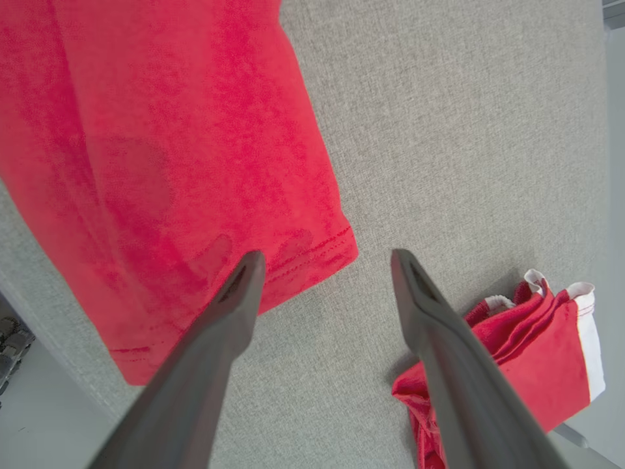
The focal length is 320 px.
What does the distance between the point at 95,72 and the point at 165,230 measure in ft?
0.212

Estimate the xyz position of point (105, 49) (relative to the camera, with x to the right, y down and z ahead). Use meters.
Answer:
(-0.077, -0.068, 0.116)

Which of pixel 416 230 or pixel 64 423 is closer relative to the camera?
pixel 416 230

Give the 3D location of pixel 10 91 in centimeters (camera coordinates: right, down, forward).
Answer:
(-11.4, -5.4, 11.7)

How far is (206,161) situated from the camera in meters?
0.138

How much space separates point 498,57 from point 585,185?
0.174 m

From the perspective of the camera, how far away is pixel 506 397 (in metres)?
0.061

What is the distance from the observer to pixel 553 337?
0.231 metres

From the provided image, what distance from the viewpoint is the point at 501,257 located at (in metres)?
0.254

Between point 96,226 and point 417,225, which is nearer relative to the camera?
point 96,226

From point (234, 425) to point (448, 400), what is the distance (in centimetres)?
18.4

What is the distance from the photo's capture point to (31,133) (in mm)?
122

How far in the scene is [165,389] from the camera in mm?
65

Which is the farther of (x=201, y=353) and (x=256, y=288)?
(x=256, y=288)

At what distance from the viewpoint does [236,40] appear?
0.429 ft

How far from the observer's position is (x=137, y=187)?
13.1 centimetres

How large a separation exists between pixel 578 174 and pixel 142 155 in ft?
1.127

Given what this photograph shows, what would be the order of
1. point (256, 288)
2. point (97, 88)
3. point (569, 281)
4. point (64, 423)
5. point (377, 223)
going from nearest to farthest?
point (256, 288) → point (97, 88) → point (377, 223) → point (569, 281) → point (64, 423)

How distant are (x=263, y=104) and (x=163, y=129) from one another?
1.69 inches

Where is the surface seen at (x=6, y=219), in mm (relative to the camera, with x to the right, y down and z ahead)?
(-140, -7, 144)

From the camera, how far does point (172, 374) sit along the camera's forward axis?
0.067 m

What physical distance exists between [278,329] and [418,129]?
149 mm

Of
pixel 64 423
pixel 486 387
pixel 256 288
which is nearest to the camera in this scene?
pixel 486 387
